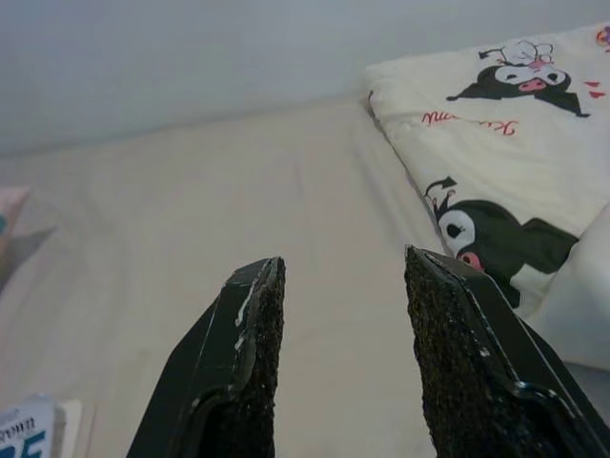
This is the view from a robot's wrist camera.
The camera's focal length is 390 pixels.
Less than 21 cm between the lens and the surface at (167, 302)?
no
Less than 80 cm between the lens and the surface at (30, 333)?
yes
Less than 90 cm between the lens and the surface at (520, 180)?
yes
Less than 40 cm between the lens and the surface at (62, 159)?
no
Less than 10 cm between the lens and the surface at (581, 322)?
no
Less than 40 cm between the lens and the surface at (21, 253)?
no
For this image, determine the depth of the surface at (132, 317). Round it. Answer in a sentence.
Measured from the camera, the surface at (132, 317) is 47 cm away.
